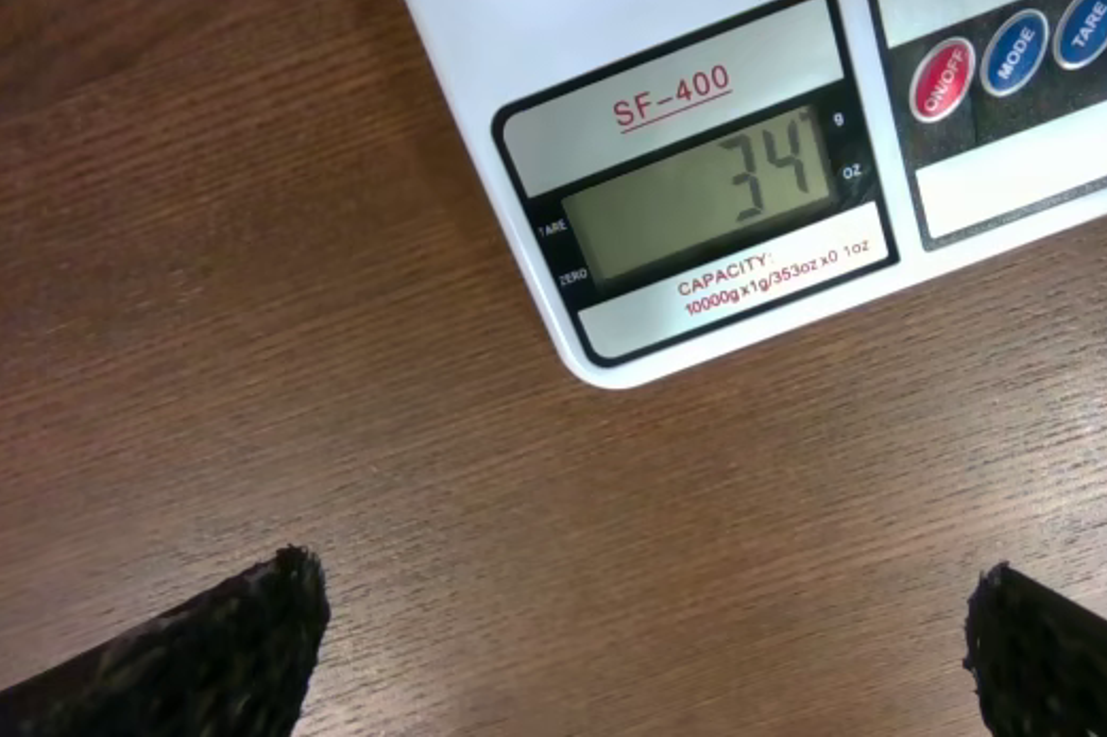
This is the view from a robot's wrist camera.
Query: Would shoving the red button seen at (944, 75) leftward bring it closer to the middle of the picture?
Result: yes
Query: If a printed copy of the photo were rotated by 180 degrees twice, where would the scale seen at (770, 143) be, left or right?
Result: right
